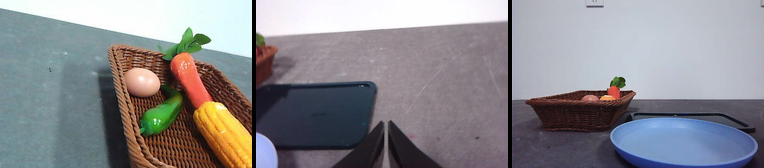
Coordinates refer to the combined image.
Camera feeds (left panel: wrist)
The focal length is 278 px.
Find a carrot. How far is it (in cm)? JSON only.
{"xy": [191, 79], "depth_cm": 42.4}
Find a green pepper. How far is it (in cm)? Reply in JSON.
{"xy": [162, 116], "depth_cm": 34.2}
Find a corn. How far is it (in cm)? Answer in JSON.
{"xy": [234, 141], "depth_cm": 31.5}
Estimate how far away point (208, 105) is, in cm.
36.0
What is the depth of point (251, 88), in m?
0.625
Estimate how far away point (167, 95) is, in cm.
44.6
